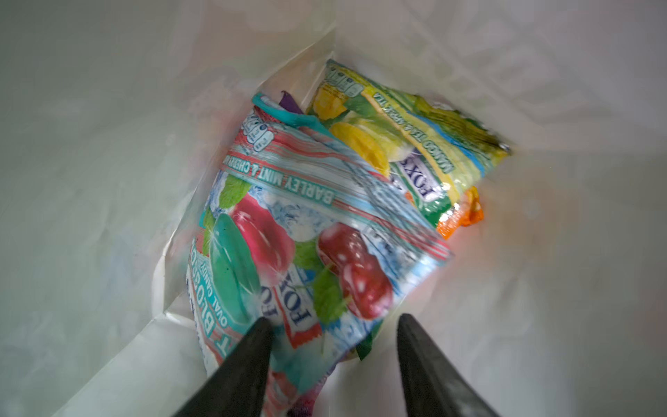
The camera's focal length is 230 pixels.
Prompt: Suppose something hits the teal packet at pixel (306, 223) on the side next to the lime-green packet at pixel (415, 144). Does the teal packet at pixel (306, 223) move right or left in the image?
Response: left

Prompt: Consider two statements: the teal packet at pixel (306, 223) is to the right of the lime-green packet at pixel (415, 144), and the teal packet at pixel (306, 223) is to the left of the lime-green packet at pixel (415, 144). Which statement fails, the second claim or the first claim?
Response: the first claim

